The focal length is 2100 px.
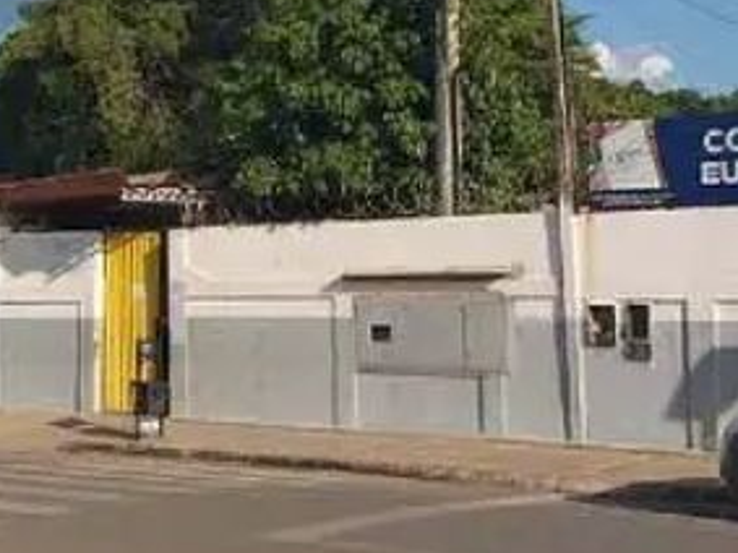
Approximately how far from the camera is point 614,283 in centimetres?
2346

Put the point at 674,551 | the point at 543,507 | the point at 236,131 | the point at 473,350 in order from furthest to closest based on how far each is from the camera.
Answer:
the point at 236,131 → the point at 473,350 → the point at 543,507 → the point at 674,551

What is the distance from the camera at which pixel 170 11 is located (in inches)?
1763

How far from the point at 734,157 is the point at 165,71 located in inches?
935

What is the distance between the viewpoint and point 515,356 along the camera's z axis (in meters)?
24.3

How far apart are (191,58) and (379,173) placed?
16.8m

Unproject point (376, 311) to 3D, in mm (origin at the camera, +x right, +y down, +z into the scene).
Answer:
(97, 433, 25871)

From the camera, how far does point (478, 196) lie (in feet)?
98.3

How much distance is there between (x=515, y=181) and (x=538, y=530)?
14.6 metres

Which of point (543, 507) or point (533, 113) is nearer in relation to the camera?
point (543, 507)

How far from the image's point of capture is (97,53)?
44.8 meters

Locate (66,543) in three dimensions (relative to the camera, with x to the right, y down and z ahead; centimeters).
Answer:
(-216, 191, 1506)

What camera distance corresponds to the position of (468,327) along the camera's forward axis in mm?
24757

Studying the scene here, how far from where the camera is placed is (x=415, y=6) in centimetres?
2992

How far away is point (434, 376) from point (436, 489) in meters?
5.02

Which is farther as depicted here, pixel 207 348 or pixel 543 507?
pixel 207 348

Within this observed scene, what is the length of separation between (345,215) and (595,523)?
504 inches

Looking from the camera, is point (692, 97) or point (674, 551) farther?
point (692, 97)

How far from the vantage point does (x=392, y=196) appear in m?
29.4

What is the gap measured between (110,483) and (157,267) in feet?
30.3

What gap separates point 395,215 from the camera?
96.1 feet

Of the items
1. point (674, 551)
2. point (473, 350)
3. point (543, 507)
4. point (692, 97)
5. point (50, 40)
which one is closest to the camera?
point (674, 551)

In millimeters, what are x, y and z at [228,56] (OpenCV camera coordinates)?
(-3037, -4752, 45148)
